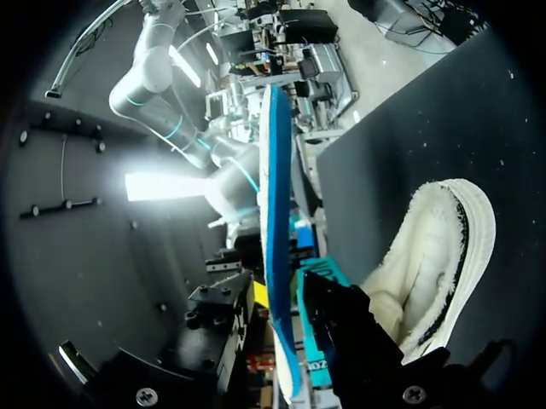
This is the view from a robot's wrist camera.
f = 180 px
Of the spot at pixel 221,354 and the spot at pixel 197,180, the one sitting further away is the spot at pixel 197,180.
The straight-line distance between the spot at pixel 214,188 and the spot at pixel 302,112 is 3.04 meters.
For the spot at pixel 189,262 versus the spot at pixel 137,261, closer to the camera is the spot at pixel 137,261.
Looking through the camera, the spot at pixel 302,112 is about 2.82 meters away.
